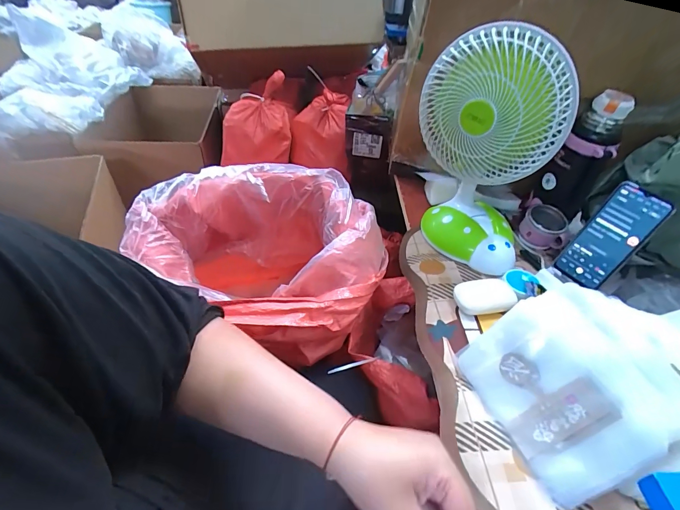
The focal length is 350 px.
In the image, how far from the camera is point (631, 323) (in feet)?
1.344

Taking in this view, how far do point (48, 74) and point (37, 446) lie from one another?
1.558 meters

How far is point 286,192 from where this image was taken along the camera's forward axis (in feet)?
1.937

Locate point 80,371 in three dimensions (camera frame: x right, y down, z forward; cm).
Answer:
(-16.8, 7.6, 22.8)

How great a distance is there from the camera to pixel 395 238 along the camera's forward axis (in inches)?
38.39

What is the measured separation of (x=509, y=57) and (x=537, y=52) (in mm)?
30

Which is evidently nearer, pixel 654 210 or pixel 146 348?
pixel 146 348

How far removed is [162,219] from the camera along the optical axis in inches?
23.72

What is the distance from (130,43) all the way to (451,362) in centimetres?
188.9

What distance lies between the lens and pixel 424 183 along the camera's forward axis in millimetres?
801

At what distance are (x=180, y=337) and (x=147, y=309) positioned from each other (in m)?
0.041

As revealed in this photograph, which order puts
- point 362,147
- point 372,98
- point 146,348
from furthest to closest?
point 362,147, point 372,98, point 146,348

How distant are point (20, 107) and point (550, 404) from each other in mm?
1530

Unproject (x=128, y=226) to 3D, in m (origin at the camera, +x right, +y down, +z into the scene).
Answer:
(-0.353, -0.048, 0.587)

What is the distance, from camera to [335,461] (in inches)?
11.23

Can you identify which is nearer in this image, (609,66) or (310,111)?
(609,66)

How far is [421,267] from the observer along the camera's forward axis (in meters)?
0.622

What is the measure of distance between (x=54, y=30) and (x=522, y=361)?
1.818 meters

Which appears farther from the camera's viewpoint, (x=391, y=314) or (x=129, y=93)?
(x=129, y=93)

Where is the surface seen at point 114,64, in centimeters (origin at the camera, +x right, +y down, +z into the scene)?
(-88.0, -74.5, 137.3)

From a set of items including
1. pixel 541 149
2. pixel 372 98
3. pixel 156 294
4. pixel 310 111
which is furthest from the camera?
pixel 310 111

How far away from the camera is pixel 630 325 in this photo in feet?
1.336

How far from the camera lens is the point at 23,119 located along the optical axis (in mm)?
1095
